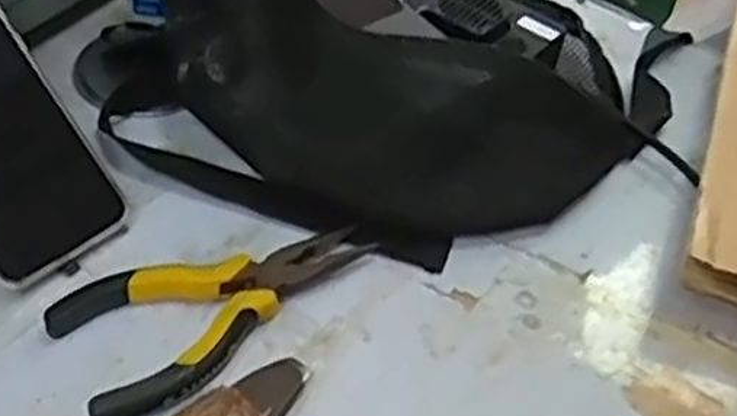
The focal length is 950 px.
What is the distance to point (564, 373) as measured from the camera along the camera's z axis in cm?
44.9

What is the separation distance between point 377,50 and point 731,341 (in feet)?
0.756

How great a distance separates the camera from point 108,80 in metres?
0.548

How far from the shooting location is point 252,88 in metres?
0.480

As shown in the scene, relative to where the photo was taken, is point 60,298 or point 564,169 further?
point 564,169

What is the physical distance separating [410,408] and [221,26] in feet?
0.716

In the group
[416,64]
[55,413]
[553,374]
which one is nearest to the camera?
[55,413]

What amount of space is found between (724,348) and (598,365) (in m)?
0.066

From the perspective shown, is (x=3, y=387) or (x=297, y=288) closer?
(x=3, y=387)

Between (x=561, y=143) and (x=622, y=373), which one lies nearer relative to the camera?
(x=622, y=373)

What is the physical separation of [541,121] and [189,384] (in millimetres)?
234

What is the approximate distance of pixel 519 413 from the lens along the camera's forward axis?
430mm

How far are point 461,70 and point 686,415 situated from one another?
20.1 cm

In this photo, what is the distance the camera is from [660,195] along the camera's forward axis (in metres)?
0.543

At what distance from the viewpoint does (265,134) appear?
481mm

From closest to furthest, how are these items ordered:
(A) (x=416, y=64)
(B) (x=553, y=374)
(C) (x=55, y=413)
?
(C) (x=55, y=413) < (B) (x=553, y=374) < (A) (x=416, y=64)

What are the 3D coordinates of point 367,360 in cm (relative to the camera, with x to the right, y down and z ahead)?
(-0.1, 7.0, 44.2)

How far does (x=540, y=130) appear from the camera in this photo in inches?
20.21

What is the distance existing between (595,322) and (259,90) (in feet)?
0.662

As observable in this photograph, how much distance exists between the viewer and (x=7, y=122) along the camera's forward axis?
0.459 metres

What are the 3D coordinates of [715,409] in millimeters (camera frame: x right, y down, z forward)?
(158, 92, 441)

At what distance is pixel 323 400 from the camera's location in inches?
16.58

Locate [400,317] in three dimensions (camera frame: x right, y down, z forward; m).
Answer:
(0.015, 0.053, 0.460)
